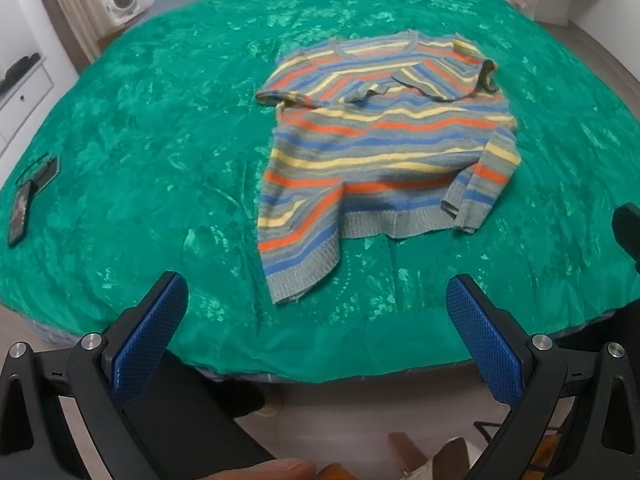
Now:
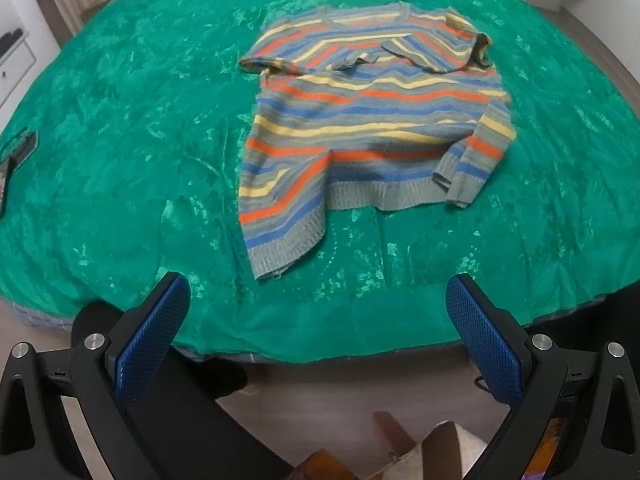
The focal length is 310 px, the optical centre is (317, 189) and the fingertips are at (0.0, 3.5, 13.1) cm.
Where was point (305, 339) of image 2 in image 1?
[321, 360]
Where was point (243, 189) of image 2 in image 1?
[262, 219]
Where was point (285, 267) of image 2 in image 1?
[301, 292]
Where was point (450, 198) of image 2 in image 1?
[458, 224]
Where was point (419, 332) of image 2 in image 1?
[431, 352]
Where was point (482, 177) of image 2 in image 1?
[489, 202]
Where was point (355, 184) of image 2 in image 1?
[367, 213]
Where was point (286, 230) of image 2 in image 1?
[302, 258]
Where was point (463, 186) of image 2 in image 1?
[470, 212]
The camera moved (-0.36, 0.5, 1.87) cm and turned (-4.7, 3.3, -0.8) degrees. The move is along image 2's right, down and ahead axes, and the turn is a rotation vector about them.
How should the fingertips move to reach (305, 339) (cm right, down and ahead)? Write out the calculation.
Same point in image 1: (321, 360)
Lens distortion: too large to triangulate
Depth: about 26.8 cm
Right of the camera: about -1.1 cm
Down from the camera: about 14.2 cm
From the fingertips = (right, down, depth) - fingertips = (-1.1, 14.2, 26.8) - (0.0, 3.5, 13.1) = (-1.1, 10.7, 13.7) cm
If I closed now, would that point be between the fingertips? no
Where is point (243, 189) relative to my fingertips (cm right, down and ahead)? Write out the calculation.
Same point in image 1: (262, 219)
Lens distortion: small
Without the rotation = (262, 219) rotated by (4.7, -3.3, 0.8) degrees = (243, 193)
Parallax in y = 193 - 189 = 4 px, too small to triangulate
Depth: about 32.2 cm
Right of the camera = (x - centre x) * depth / focal length = (243 - 317) * 32.2 / 310 = -7.7 cm
Down from the camera = (y - centre y) * depth / focal length = (189 - 189) * 32.2 / 310 = 0.0 cm
From the fingertips = (right, down, depth) - fingertips = (-7.7, 0.0, 32.2) - (0.0, 3.5, 13.1) = (-7.7, -3.5, 19.1) cm
If I closed now, would that point be between the fingertips? no
